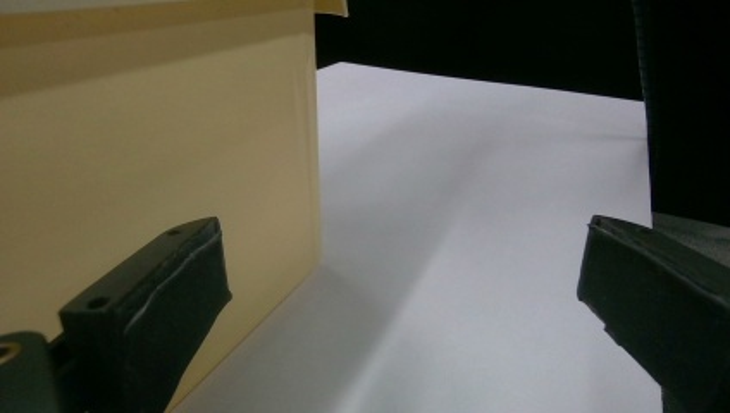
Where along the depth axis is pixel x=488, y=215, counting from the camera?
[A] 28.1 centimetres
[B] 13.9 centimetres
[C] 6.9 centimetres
[A] 28.1 centimetres
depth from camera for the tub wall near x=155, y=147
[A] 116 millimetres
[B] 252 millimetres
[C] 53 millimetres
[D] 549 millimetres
[A] 116 millimetres
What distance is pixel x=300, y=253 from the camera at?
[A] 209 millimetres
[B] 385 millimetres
[A] 209 millimetres
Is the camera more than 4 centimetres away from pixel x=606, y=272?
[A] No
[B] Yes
[B] Yes
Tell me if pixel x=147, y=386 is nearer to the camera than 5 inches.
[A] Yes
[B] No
[A] Yes
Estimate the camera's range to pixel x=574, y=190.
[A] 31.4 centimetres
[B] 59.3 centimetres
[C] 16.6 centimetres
[A] 31.4 centimetres
